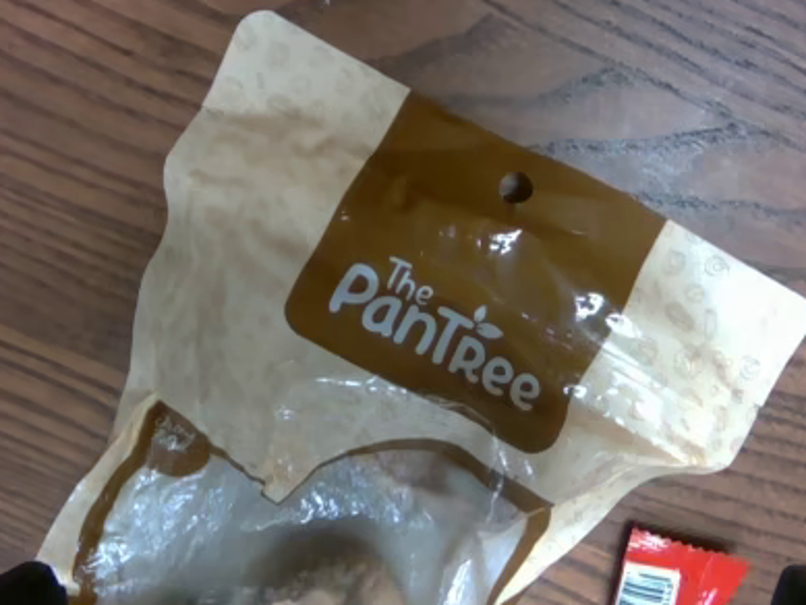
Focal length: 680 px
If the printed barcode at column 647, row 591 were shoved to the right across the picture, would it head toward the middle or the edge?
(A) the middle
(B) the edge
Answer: B
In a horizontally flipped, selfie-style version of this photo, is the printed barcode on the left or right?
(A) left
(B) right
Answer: A
